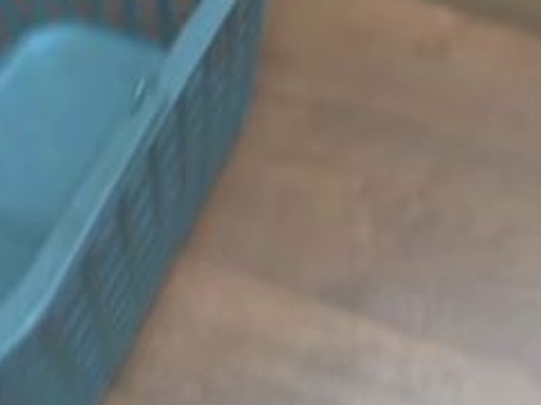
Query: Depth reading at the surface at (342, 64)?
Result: The depth is 720 mm.
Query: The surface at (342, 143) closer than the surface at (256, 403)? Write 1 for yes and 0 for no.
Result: 0
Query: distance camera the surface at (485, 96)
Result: Around 701 mm.
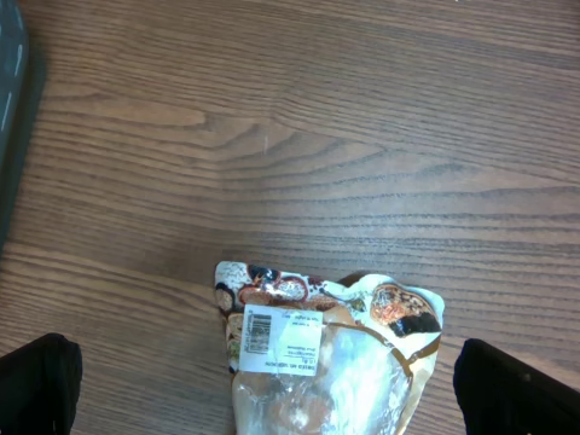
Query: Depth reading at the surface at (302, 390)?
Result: The depth is 246 mm.
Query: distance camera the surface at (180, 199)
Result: Around 279 mm.
